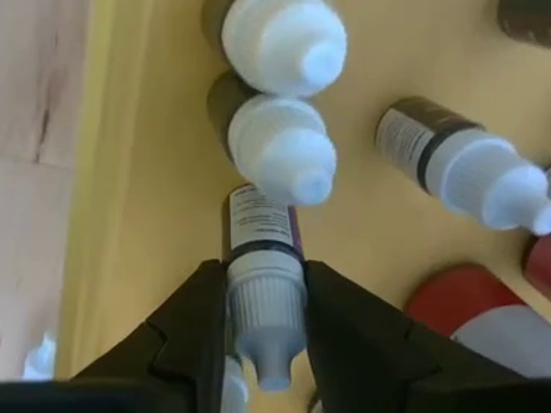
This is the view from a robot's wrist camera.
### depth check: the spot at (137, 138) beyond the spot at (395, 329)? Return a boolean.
true

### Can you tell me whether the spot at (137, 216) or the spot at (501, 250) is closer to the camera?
the spot at (137, 216)

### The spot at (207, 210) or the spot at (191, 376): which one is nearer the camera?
the spot at (191, 376)

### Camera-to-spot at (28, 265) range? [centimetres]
about 12.0 cm

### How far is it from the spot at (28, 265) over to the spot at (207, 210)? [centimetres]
about 5.0 cm

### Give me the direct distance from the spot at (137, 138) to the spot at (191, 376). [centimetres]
about 6.9 cm

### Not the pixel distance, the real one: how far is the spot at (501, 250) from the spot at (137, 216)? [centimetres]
about 11.9 cm

